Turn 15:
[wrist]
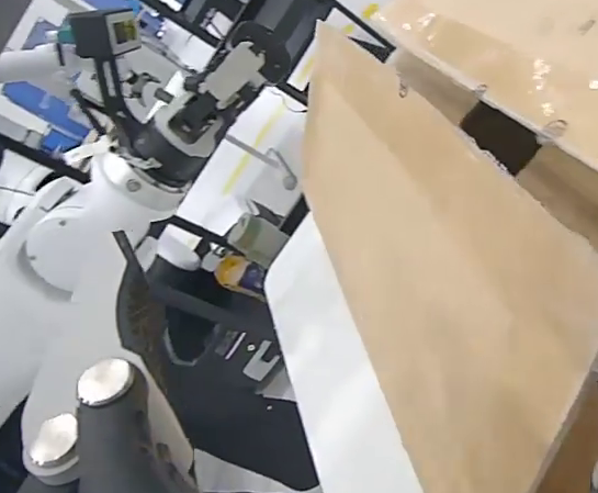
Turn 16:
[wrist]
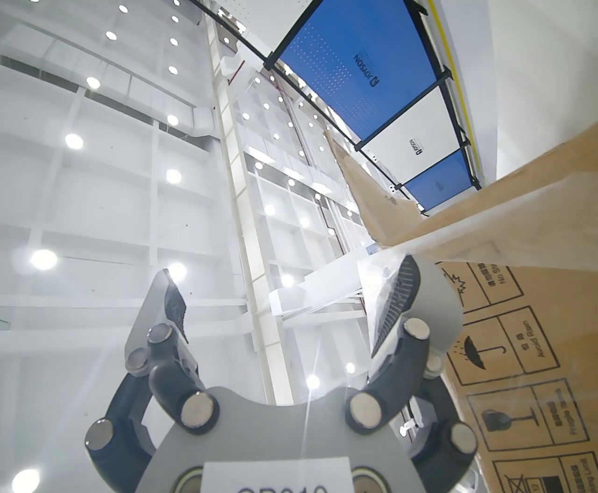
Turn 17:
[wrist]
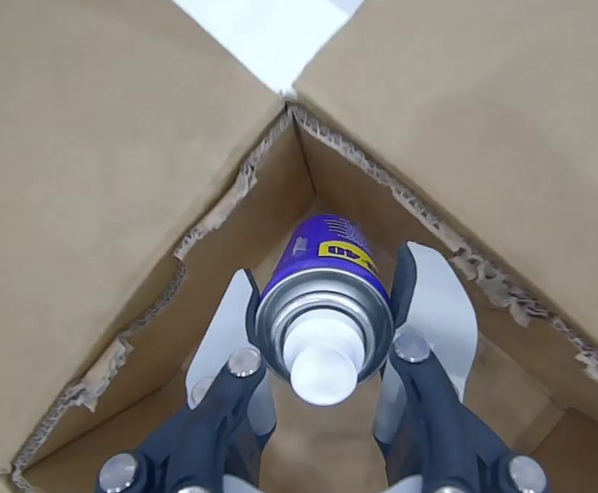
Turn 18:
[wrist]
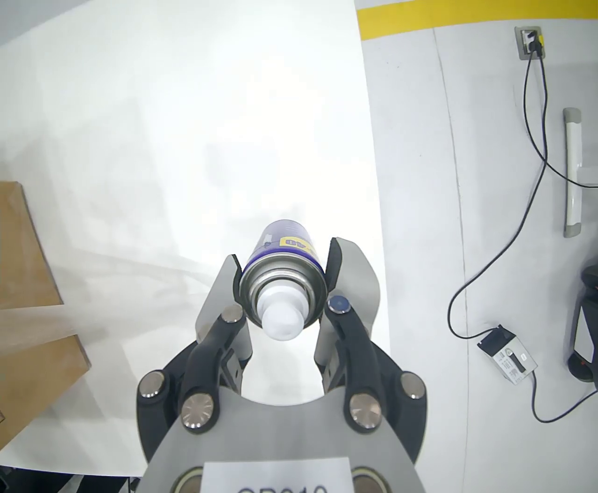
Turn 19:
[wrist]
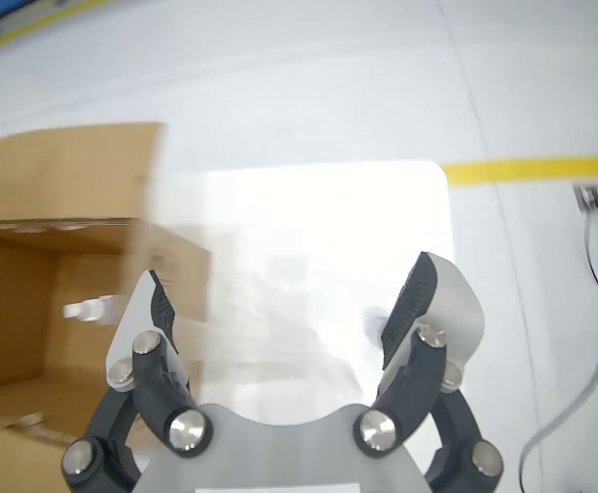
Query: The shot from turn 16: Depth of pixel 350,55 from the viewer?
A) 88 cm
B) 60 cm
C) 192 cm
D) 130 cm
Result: C
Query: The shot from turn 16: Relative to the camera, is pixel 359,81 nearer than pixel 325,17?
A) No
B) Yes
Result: A
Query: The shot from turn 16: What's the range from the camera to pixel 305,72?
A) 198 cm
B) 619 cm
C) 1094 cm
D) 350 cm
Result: A
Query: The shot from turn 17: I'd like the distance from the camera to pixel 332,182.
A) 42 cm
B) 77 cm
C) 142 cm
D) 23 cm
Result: D
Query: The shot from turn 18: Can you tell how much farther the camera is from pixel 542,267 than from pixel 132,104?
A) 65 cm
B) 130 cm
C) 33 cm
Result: A
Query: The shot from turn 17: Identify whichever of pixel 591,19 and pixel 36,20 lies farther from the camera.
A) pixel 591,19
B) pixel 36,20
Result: B
